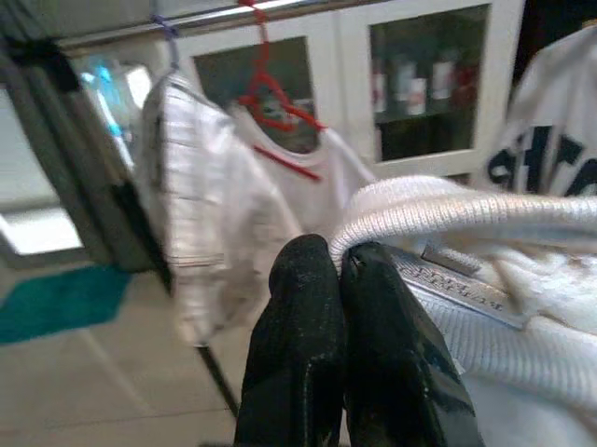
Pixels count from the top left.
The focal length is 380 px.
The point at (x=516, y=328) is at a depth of 9.4 centimeters.
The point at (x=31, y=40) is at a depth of 34.9 centimeters.
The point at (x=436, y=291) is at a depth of 9.5 centimeters.
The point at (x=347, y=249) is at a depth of 8.4 centimeters.
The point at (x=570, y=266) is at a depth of 9.3 centimeters.
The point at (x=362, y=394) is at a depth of 6.2 centimeters.
